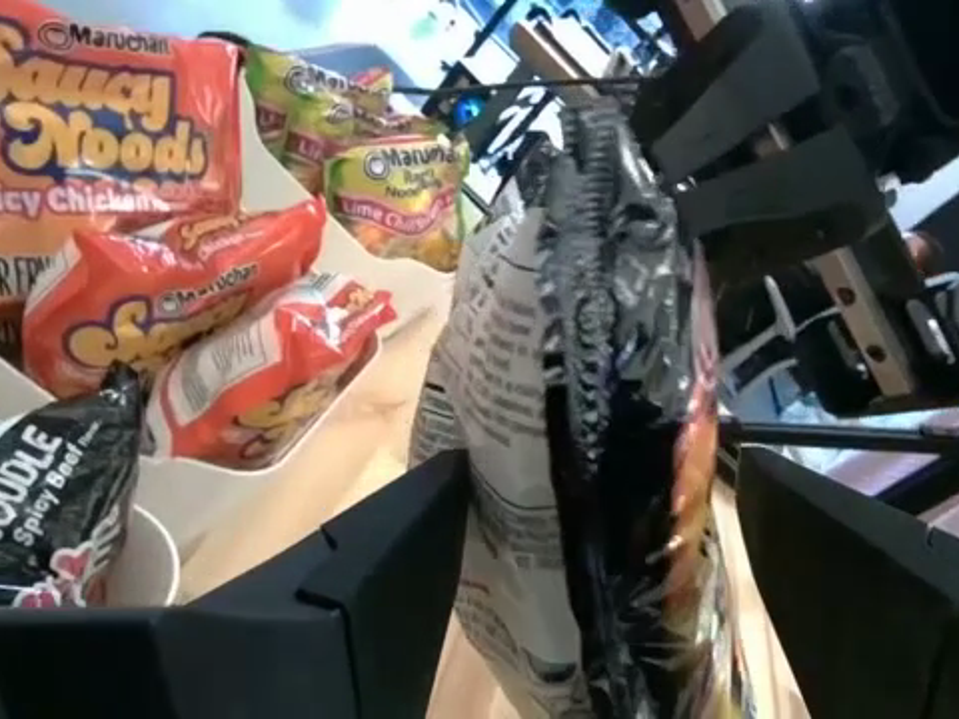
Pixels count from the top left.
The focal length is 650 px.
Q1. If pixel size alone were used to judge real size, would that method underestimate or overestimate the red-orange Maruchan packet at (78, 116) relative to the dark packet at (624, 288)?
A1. underestimate

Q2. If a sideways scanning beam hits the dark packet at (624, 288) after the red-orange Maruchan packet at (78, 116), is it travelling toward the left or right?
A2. right

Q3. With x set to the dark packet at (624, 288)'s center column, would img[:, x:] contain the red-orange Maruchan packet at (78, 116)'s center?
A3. no

